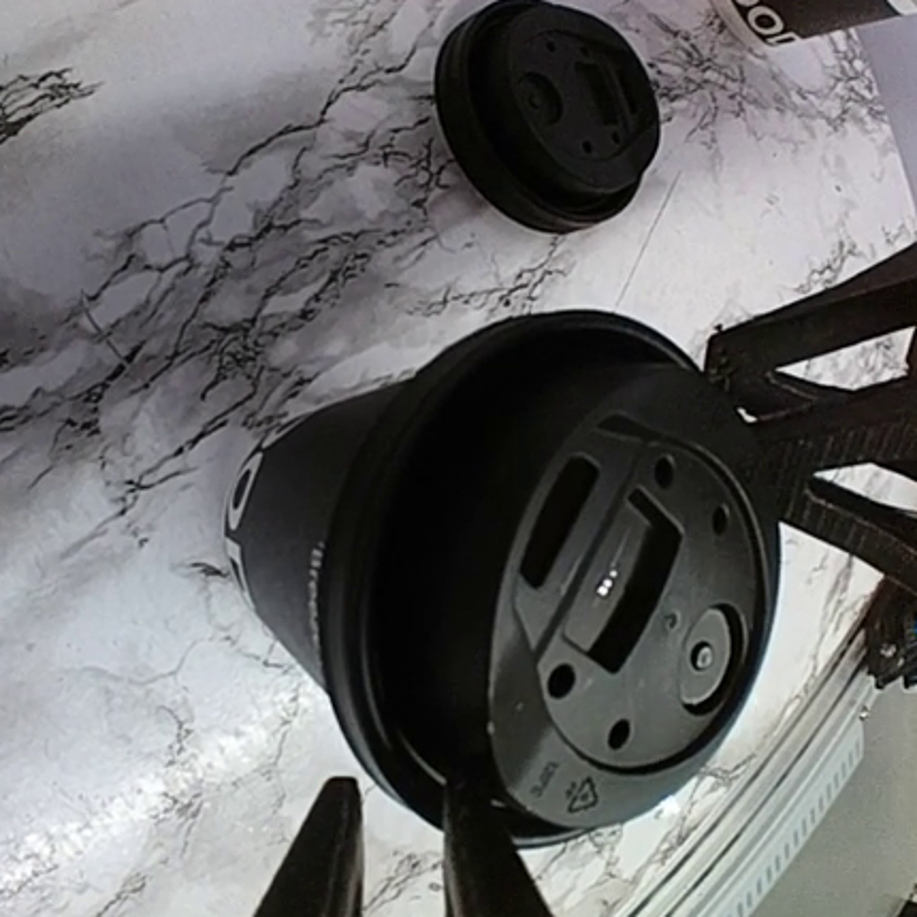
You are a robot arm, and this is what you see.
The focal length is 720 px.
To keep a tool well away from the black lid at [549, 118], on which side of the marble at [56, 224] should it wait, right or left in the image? left
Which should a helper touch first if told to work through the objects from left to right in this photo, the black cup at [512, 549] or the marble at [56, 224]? the marble
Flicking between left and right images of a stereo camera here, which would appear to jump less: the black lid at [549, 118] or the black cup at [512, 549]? the black lid
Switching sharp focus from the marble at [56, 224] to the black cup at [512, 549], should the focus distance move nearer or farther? nearer
